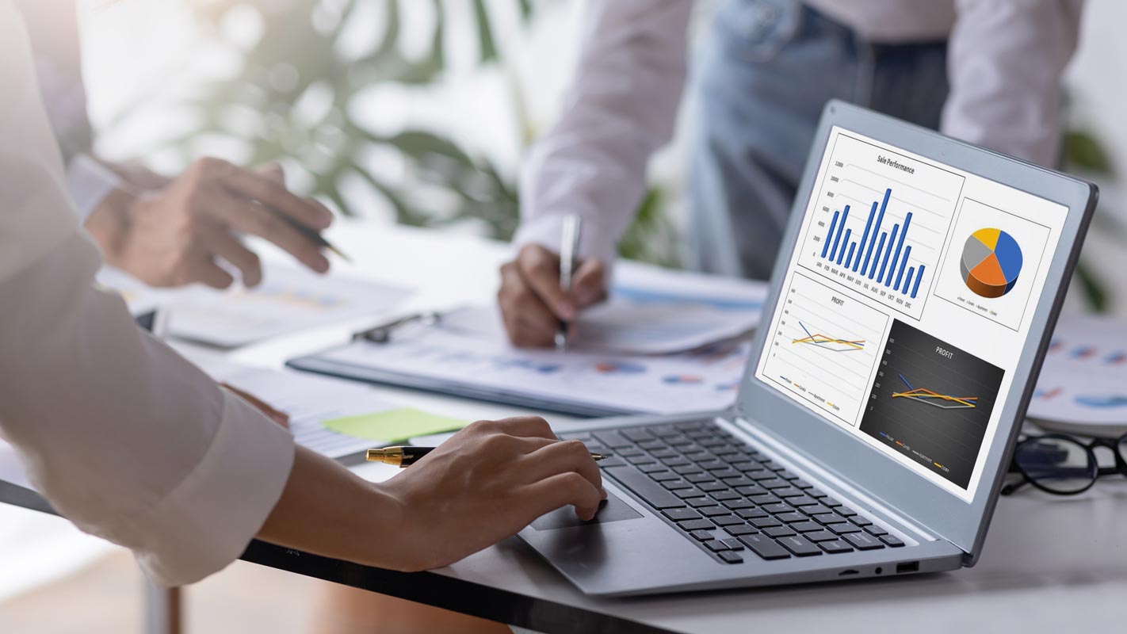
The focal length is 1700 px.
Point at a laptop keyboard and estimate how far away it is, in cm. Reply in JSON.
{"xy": [731, 492], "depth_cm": 98.4}
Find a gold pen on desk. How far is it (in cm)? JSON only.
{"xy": [421, 452], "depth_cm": 98.4}
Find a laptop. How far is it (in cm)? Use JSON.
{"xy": [849, 380], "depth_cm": 102.2}
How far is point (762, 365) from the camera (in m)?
1.112
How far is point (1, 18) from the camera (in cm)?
80.4
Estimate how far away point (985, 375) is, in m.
0.929
